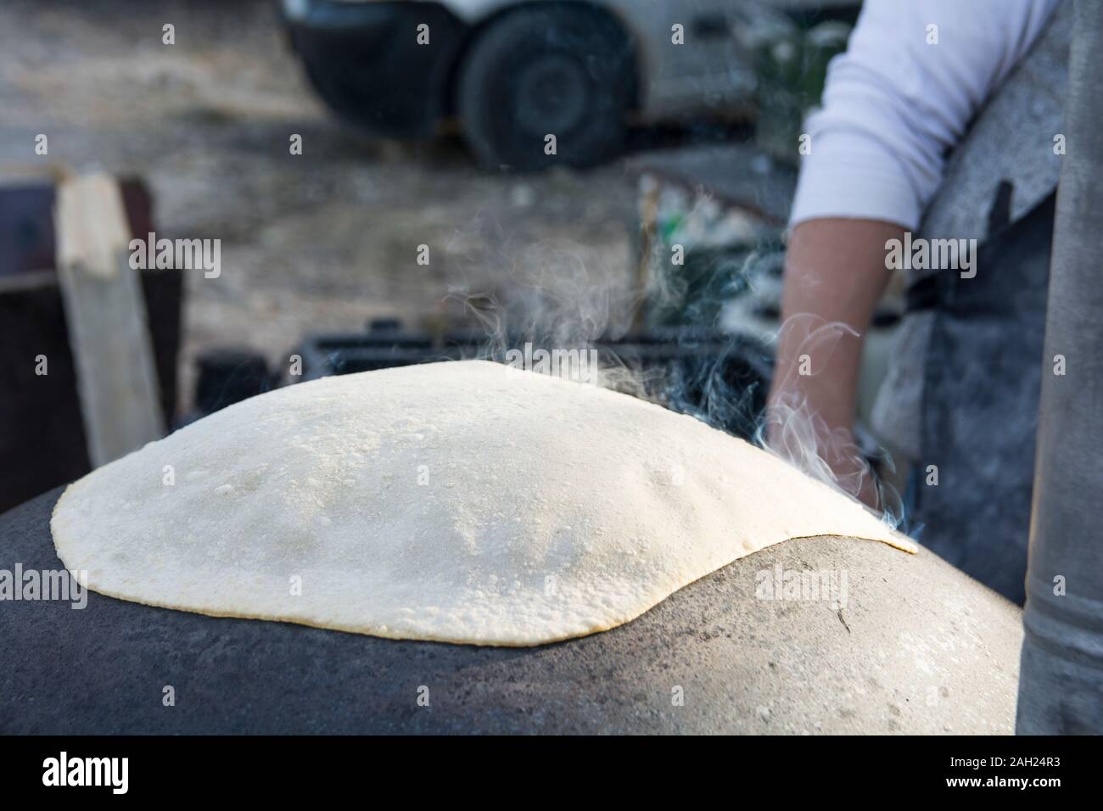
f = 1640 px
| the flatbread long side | 0.44m |
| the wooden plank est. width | 0.08m |
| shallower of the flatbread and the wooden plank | the flatbread |
